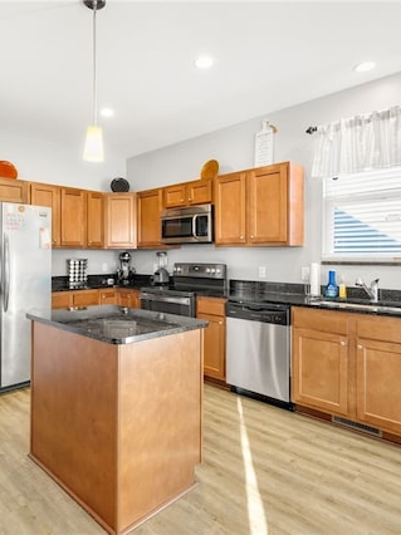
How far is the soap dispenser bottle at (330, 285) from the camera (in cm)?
346.1
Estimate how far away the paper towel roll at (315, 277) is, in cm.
357.8
